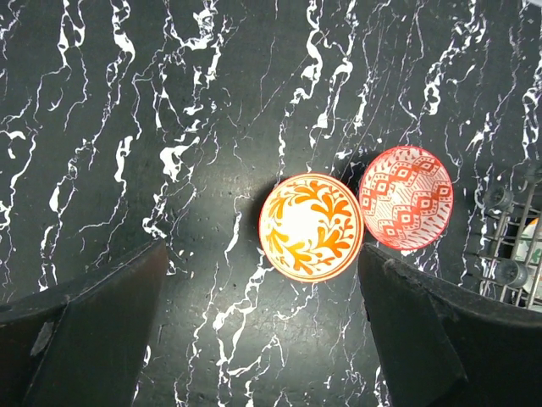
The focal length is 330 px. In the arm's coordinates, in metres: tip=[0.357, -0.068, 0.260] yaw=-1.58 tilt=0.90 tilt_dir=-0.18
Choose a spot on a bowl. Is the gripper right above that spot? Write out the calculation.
Bowl: pixel (311, 220)
Going straight down, the gripper lands at: (220, 224)
Offset right in the image ≈ 0.104 m
Offset up in the image ≈ 0.005 m
Image right, in the arm's axes = (cos(yaw), sin(yaw)) = (cos(-1.58), sin(-1.58)) = (-0.009, -1.000)
Image up, in the arm's axes = (-sin(yaw), cos(yaw)) = (1.000, -0.009)
Move = offset right × image right + offset up × image up = 0.104 × (-0.009, -1.000) + 0.005 × (1.000, -0.009) = (0.004, -0.104) m
Goal = tip + move = (0.357, -0.068) + (0.004, -0.104) = (0.361, -0.172) m
Length of the move = √(0.004² + (-0.104)²) = 0.104 m
Lined up (within 0.02 m)? 0.104 ≥ 0.02, so no
